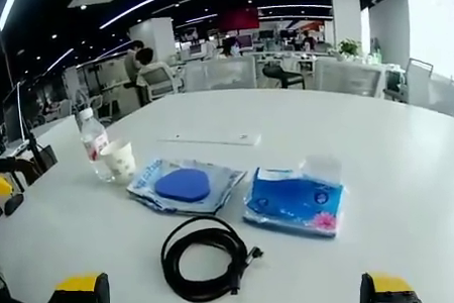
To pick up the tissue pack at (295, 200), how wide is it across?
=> 8.2 centimetres
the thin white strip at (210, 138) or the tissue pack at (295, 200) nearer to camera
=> the tissue pack
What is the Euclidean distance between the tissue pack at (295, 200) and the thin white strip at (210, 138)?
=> 33.6 centimetres
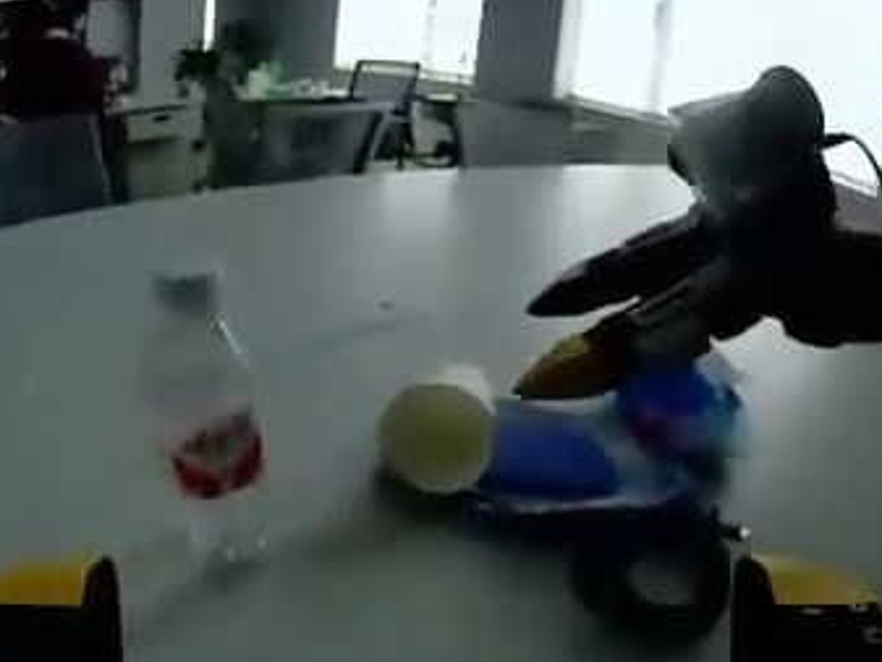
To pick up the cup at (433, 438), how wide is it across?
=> 7.1 centimetres
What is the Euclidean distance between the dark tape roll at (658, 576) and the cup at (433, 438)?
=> 16.5 centimetres
